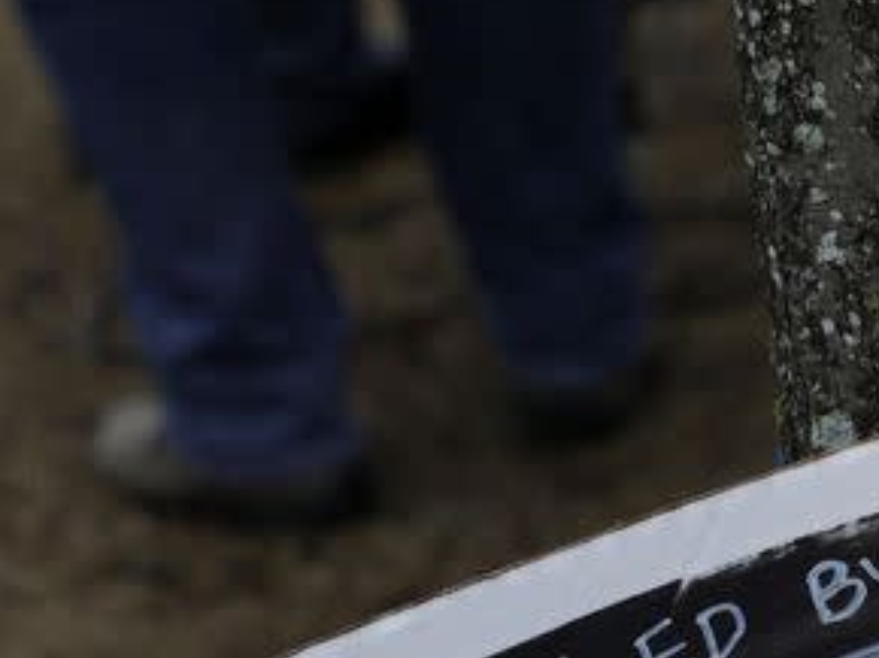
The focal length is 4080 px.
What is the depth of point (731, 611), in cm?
219.8
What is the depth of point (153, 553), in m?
3.768
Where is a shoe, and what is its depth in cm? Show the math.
Pixel: (213, 492)
Edge pixels: (92, 444), (365, 510)
Size in pixels = sqrt((365 - 92)^2 + (510 - 444)^2) = 281 px
Actual size ≈ 26.0 cm
Distance = focal length * actual size / size in pixels = 4080 * 26.0 / 281 = 377.5 cm
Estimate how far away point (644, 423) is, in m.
3.926
